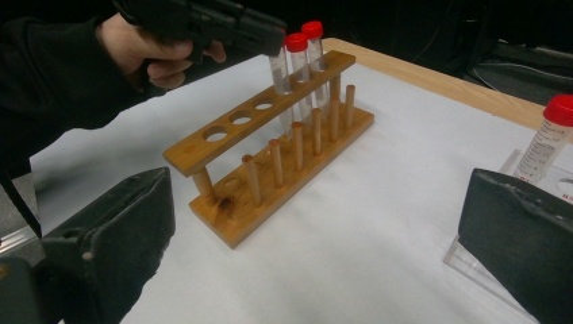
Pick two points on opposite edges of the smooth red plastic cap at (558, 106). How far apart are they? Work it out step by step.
True span ≈ 1.7 cm
Edge pixels: (558, 96), (558, 123)
Apparent span = 123 - 96 = 27 px
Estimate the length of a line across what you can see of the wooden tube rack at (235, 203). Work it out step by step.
True span ≈ 20.8 cm
Edge pixels: (189, 204), (353, 105)
Apparent span = √((353 - 189)² + (204 - 105)²) = 192 px
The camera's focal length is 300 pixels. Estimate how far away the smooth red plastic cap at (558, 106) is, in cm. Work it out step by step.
Depth = focal length × true span / apparent span = 300 × 1.7 / 27 = 18.9 cm
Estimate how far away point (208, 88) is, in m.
0.509
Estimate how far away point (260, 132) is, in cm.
39.6
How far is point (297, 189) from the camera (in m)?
0.308
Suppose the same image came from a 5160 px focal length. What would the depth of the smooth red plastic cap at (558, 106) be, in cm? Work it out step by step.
Depth = focal length × true span / apparent span = 5160 × 1.7 / 27 = 324.9 cm
